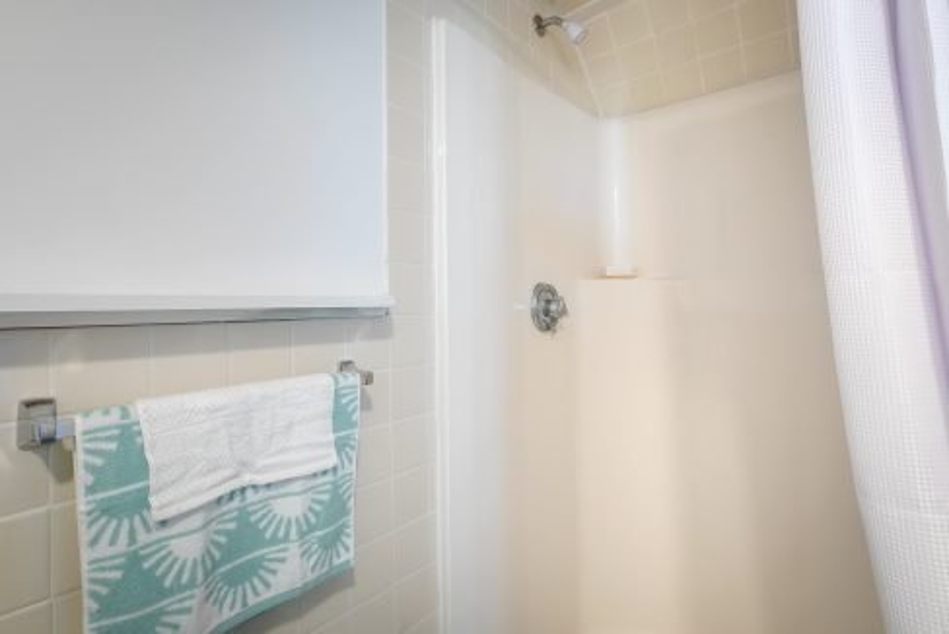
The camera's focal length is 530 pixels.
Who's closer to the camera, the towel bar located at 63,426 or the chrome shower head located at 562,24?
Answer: towel bar
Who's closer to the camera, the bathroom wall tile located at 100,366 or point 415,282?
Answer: bathroom wall tile located at 100,366
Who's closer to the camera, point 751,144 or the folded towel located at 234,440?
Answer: folded towel located at 234,440
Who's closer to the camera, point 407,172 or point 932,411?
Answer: point 932,411
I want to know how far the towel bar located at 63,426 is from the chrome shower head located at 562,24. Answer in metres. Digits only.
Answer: 1.430
